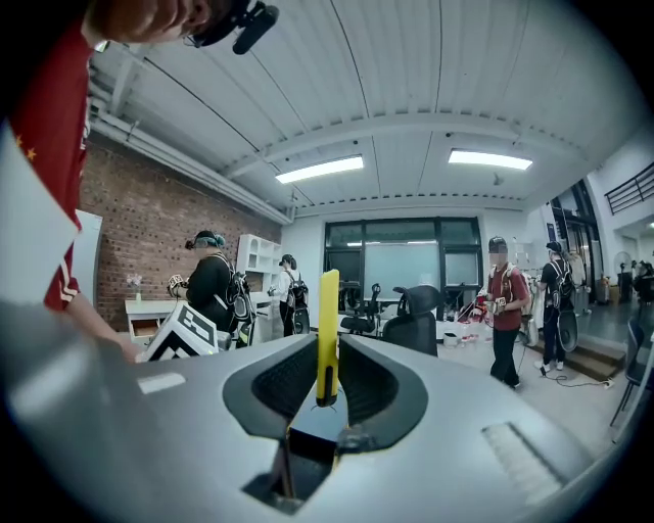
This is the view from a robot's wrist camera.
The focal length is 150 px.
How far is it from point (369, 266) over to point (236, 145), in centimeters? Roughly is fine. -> ~320 centimeters
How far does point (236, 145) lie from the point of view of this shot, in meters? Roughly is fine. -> ~1.62 meters
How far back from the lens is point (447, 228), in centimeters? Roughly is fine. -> ~282 centimeters
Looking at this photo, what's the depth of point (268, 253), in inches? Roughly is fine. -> ~120 inches
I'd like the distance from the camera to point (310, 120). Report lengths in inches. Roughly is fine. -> ~53 inches
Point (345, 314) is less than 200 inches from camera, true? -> yep
